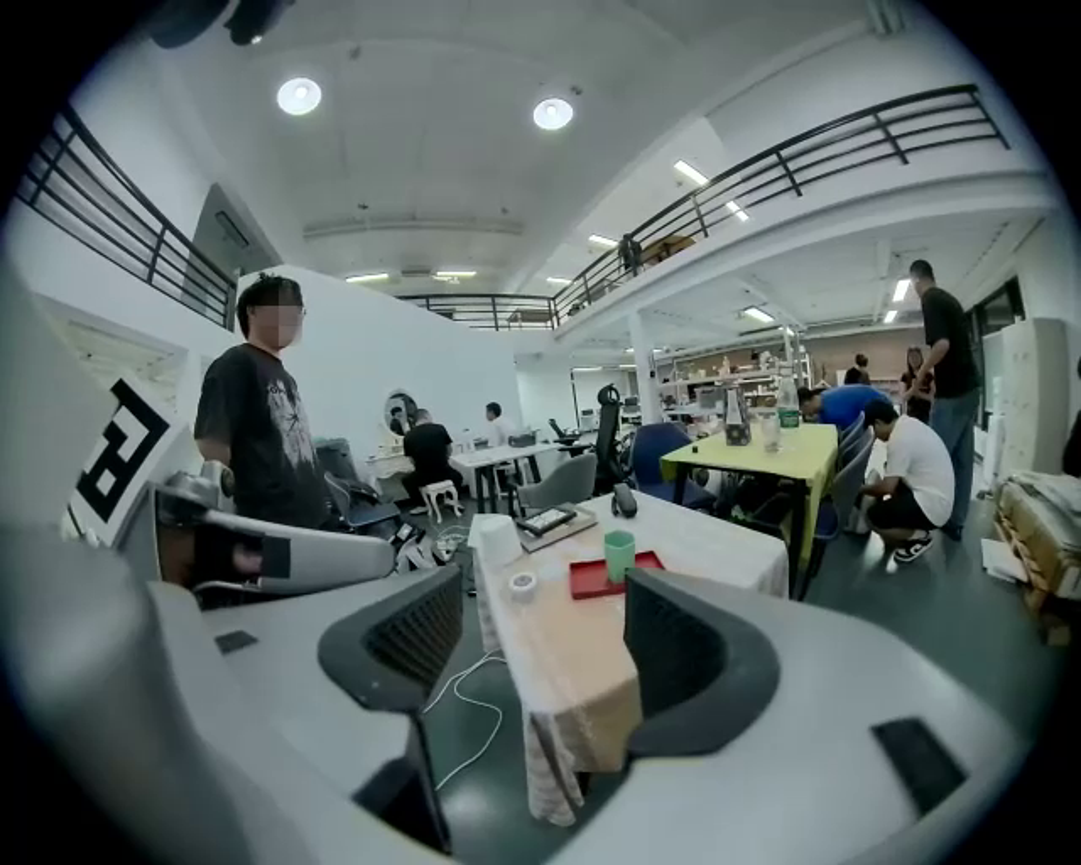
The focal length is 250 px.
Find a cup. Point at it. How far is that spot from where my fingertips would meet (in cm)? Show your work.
Where the fingertips would meet: pixel (524, 560), depth ≈ 10.7 cm
Cup: pixel (617, 553), depth ≈ 43.9 cm
Ahead = object depth - fingertip depth = 43.9 - 10.7 = 33.2 cm
Right of the fingertips ≈ 14.9 cm
Down from the fingertips ≈ 15.5 cm
Total distance = √(ahead² + right² + down²) = √(33.2² + 14.9² + 15.5²) = 39.6 cm
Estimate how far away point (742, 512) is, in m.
1.452
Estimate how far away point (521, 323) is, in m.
5.186
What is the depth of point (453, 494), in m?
2.495
